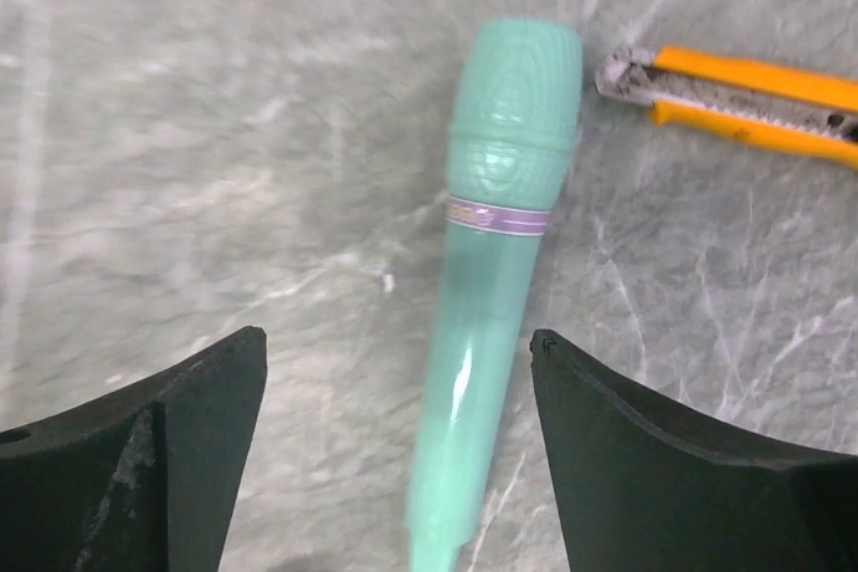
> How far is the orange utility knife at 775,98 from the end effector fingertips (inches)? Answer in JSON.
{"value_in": 7}
